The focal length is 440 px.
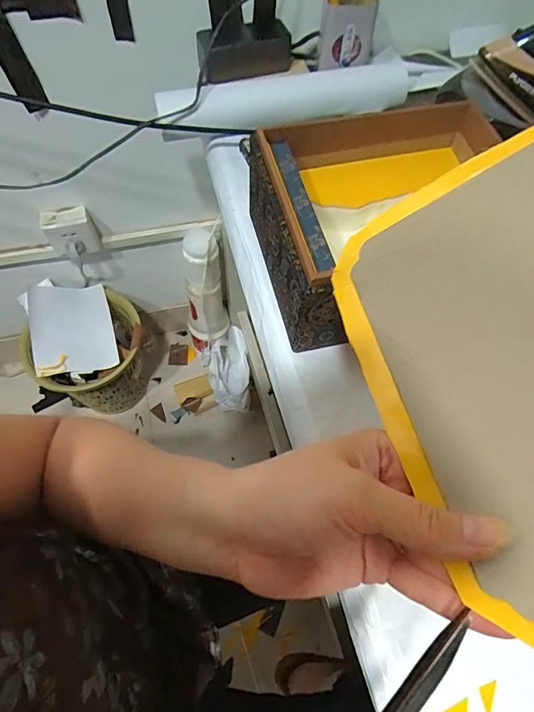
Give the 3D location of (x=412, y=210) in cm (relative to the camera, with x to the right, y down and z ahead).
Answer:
(8.2, -8.2, 24.7)

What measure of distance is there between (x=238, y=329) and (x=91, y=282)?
37.6 centimetres

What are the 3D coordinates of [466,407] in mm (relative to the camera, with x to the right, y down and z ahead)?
(91, 23, 199)

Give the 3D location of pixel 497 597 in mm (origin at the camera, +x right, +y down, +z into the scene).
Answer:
(90, 95, 171)

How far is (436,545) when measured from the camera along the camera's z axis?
173 millimetres

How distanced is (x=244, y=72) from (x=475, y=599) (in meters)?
0.689

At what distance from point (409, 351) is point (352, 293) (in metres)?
0.048

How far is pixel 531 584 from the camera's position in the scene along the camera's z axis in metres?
0.167

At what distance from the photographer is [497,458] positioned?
7.30 inches

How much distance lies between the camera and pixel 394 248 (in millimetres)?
245

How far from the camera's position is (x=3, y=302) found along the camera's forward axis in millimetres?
1048

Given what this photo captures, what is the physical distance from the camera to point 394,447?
0.209m

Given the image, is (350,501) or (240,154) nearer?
(350,501)

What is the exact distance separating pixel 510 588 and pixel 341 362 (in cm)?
31.9

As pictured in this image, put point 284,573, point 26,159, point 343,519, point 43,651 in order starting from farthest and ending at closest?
point 26,159 > point 43,651 > point 284,573 > point 343,519

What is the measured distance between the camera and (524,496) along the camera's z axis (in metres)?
0.176

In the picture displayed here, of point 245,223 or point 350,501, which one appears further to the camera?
point 245,223

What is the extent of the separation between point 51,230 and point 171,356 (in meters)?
0.502

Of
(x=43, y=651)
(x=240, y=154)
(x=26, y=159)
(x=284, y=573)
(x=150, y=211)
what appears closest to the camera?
(x=284, y=573)

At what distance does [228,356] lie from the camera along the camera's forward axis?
114.8 centimetres

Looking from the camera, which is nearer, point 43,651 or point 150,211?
point 43,651

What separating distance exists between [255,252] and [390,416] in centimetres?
35.4

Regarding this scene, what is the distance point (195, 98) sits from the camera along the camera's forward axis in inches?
22.35
